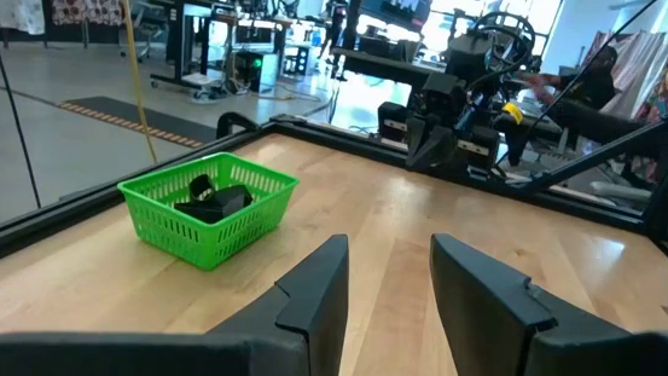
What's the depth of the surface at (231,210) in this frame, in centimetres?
43.9 cm.
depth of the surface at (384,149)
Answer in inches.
31.8 in.
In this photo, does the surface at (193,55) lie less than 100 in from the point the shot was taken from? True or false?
False.
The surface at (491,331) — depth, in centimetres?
6.8 cm.
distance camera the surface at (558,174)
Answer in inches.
27.5 in.
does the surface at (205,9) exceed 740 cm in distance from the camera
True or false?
False.
